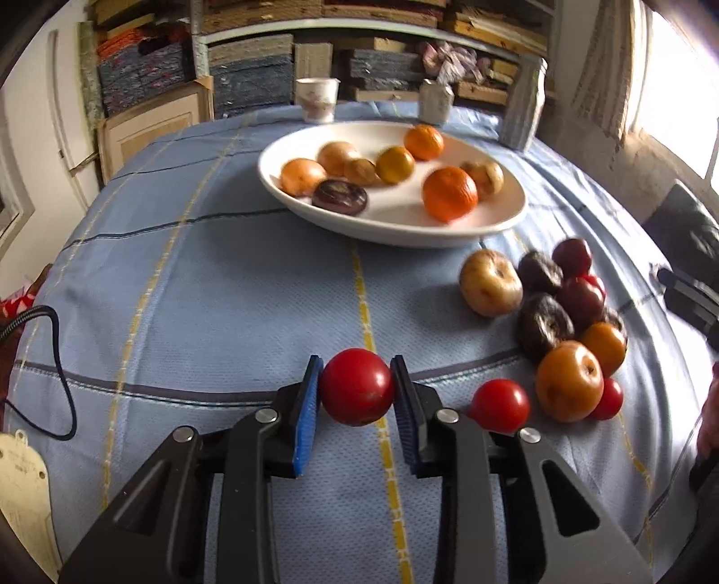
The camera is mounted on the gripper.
From the lens, pixel x=556, y=349 is about 4.6 inches away.
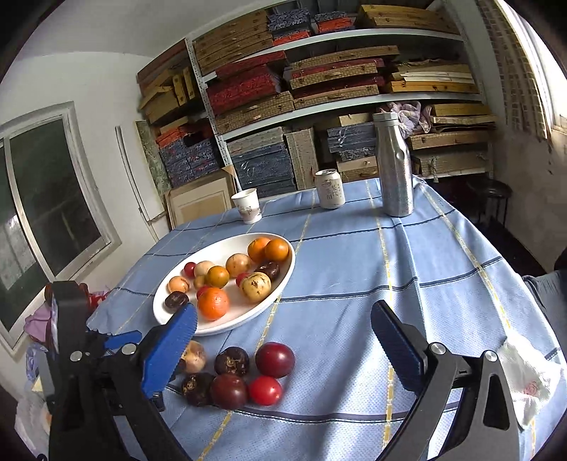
From the lens, pixel x=220, y=248 is about 17.6 inches away.
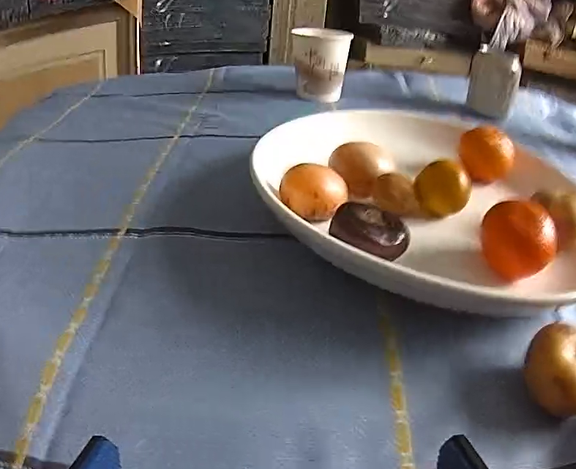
From the lens, pixel x=75, y=280 is about 9.2 inches away.
